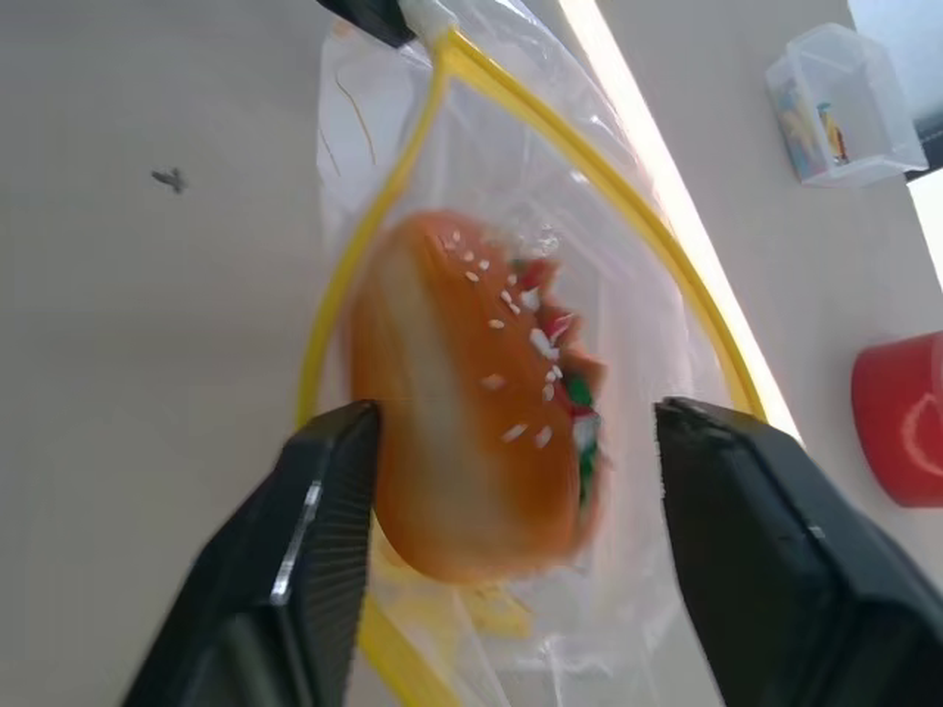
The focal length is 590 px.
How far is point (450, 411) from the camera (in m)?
0.100
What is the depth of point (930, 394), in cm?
37.7
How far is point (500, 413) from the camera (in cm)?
10.0
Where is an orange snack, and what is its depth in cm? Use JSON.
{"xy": [453, 349], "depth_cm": 10.2}
